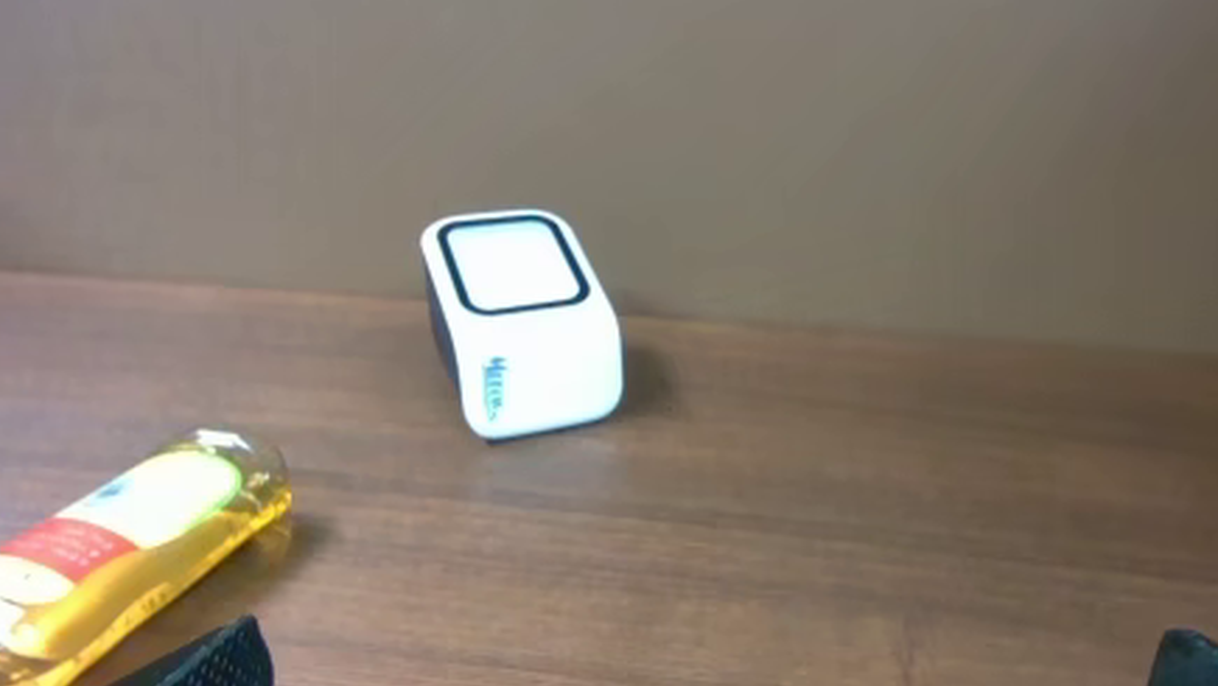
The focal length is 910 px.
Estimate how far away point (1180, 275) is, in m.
0.591
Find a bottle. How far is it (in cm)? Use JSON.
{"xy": [29, 614], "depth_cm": 30.0}
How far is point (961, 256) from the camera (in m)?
0.598
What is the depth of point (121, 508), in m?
0.344
